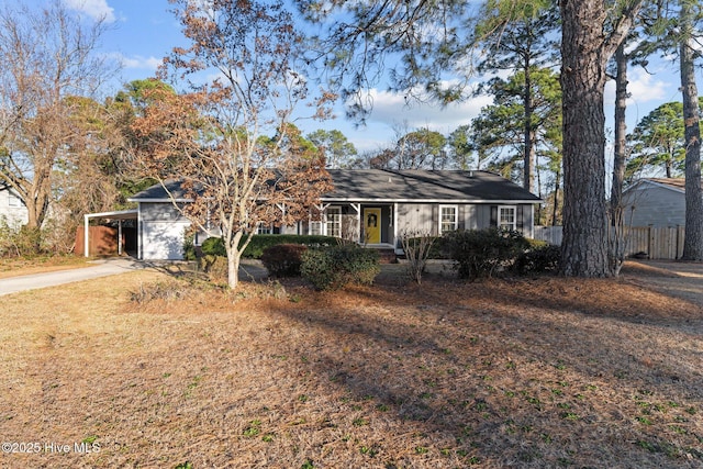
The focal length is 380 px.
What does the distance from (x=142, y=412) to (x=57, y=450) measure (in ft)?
1.85

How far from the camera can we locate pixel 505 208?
17.3 meters

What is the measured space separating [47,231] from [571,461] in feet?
71.1

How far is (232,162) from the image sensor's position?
25.7 feet

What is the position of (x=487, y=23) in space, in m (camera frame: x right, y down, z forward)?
(2.86, -4.45, 8.03)

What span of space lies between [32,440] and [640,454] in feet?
12.9

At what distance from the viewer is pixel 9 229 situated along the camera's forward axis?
1605cm

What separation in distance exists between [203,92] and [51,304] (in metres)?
5.02

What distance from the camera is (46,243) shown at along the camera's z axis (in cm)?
1744

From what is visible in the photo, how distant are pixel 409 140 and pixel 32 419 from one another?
35.0 meters

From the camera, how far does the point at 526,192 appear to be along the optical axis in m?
17.9

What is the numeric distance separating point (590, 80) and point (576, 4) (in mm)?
1553

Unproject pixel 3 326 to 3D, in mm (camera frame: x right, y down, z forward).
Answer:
(-5135, 1363, 5625)

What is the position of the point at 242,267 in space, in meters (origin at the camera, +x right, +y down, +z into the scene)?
(-3.72, 1.12, 12.95)

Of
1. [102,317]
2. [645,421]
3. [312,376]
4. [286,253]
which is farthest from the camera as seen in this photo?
[286,253]

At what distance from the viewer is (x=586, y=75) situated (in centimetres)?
779

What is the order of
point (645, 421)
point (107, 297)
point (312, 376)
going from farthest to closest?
point (107, 297)
point (312, 376)
point (645, 421)

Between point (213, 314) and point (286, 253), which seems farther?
point (286, 253)

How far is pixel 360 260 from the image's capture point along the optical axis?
7469 millimetres

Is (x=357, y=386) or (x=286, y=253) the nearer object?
(x=357, y=386)

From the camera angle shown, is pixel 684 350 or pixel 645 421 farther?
pixel 684 350

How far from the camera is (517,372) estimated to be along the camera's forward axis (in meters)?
3.54

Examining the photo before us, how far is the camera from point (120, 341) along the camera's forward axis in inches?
192
